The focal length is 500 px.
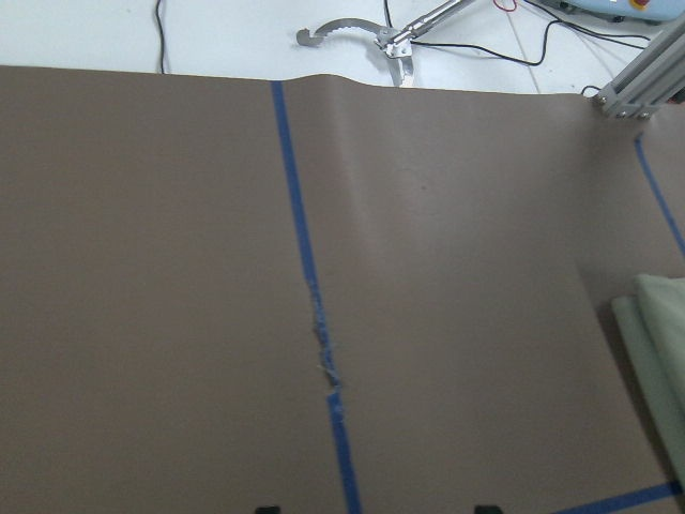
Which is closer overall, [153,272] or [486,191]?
[153,272]

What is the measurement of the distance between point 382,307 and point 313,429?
108mm

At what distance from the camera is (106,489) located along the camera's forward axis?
0.30 meters

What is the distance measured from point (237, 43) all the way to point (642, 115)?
1.563 feet

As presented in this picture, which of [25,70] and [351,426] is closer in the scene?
[351,426]

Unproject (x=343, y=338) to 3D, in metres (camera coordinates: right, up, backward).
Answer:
(0.000, -0.060, -0.377)

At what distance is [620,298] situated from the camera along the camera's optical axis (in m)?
0.45

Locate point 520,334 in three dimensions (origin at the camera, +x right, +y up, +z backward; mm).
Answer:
(149, -63, -419)

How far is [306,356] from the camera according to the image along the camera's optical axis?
36.5 centimetres

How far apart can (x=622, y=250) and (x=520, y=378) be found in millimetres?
188

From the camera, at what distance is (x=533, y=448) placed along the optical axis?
381 mm

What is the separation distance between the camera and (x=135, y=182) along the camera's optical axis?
384 millimetres

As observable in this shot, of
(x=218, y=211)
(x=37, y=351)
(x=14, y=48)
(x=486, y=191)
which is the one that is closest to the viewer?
(x=37, y=351)

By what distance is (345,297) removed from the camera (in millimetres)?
391

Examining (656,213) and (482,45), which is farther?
(482,45)

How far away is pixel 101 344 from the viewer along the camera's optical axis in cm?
33.2

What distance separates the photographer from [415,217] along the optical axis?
439mm

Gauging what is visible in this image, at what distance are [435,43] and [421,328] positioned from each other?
1.521 feet

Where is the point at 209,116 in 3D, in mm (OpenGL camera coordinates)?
(-114, 123, -425)

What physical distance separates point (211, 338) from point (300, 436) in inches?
3.61

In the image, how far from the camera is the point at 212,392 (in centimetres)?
33.8

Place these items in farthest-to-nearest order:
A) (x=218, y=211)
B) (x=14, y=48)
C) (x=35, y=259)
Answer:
(x=14, y=48), (x=218, y=211), (x=35, y=259)

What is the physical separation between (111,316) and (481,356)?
10.98 inches
